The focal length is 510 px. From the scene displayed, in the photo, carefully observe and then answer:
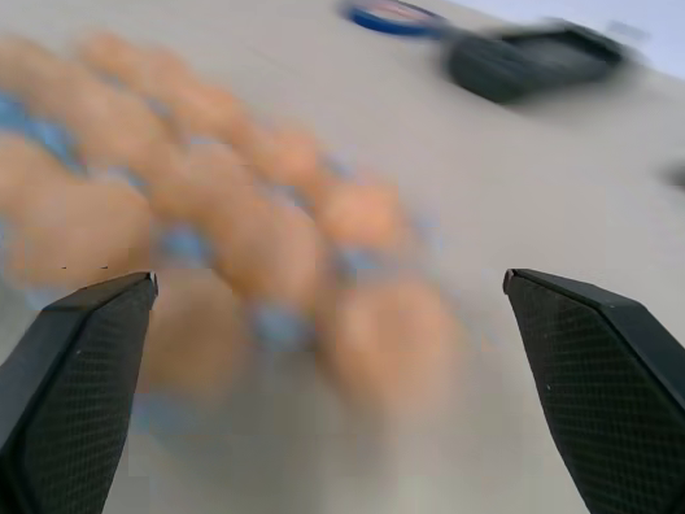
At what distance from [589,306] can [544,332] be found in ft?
0.050

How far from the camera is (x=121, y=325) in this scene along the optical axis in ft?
0.267

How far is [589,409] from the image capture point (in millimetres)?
77

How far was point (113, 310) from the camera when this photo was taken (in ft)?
0.257

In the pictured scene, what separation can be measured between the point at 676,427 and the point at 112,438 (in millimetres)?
75

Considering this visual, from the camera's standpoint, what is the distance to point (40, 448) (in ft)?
0.187

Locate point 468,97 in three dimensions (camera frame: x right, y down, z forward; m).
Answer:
(0.097, -0.123, 0.398)

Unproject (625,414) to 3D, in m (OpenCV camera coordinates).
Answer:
(0.037, 0.021, 0.069)

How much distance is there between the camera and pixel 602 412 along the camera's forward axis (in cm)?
7.4

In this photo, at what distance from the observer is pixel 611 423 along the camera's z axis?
0.072 metres

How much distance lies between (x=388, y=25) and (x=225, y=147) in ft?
1.140

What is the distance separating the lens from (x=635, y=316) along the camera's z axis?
2.97 inches

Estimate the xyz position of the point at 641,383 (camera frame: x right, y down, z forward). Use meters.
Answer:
(0.037, 0.016, 0.067)

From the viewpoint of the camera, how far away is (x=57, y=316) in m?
0.070

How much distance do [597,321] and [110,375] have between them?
0.237ft

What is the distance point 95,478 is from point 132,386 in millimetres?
19

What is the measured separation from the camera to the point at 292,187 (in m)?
0.191

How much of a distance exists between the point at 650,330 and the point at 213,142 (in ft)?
0.579
